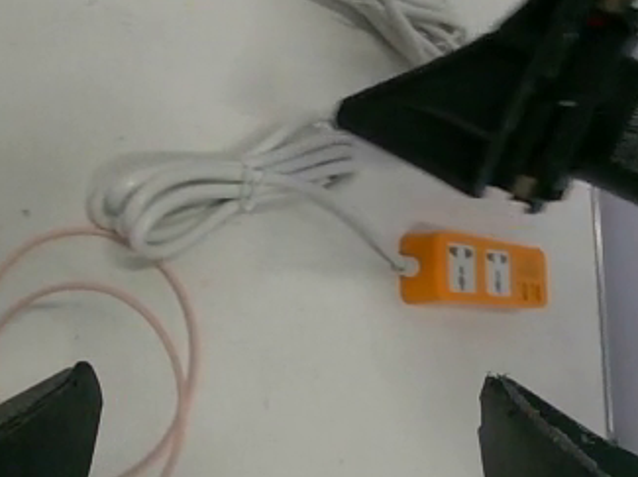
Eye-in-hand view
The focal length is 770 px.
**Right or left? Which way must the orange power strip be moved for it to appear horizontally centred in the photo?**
left

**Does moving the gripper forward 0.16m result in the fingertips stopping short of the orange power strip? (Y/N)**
Y

